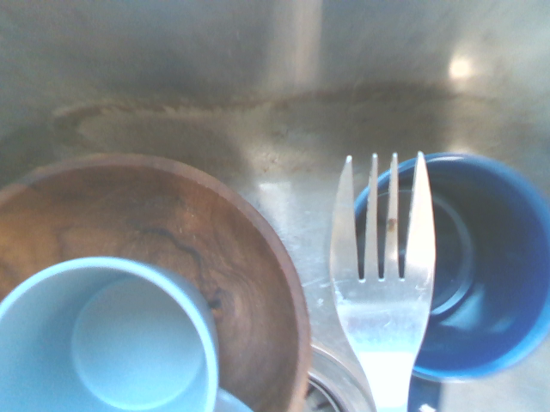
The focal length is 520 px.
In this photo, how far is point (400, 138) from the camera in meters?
0.233

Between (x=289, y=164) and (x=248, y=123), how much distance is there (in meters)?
0.026

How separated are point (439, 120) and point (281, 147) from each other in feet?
0.233

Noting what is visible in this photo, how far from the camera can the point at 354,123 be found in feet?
0.770

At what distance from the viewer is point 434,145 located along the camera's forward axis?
0.763 feet

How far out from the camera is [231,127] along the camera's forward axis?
237 mm

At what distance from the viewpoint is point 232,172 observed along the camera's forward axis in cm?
23.6

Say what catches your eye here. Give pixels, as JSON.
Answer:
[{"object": "pale blue mug", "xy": [112, 335]}, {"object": "dark blue cup", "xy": [481, 257]}, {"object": "wooden bowl", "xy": [172, 224]}]

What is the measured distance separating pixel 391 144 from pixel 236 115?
71mm

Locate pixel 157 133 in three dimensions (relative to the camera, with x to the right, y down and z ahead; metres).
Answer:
(-0.054, -0.031, 0.238)

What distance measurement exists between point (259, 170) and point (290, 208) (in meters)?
0.022

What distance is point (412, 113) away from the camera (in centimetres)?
23.3

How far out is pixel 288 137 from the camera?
0.774ft

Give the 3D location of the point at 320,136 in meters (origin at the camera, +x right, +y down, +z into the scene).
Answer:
(0.020, -0.030, 0.235)

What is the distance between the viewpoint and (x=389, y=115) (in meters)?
0.234
